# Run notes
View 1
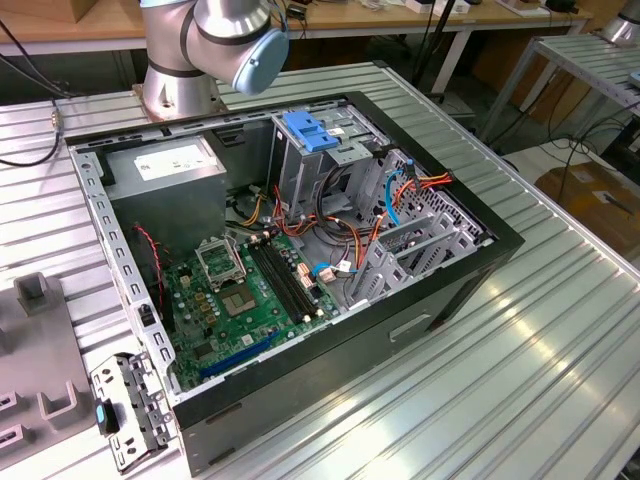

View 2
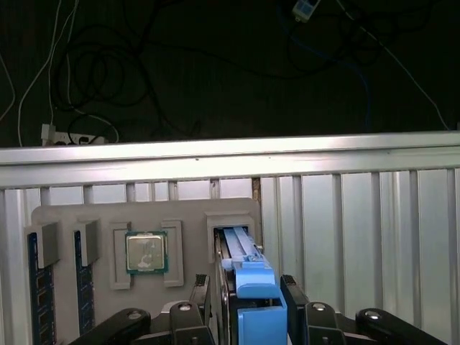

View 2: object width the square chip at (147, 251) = 1.4 inches
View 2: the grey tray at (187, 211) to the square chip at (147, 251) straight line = 2.0 inches
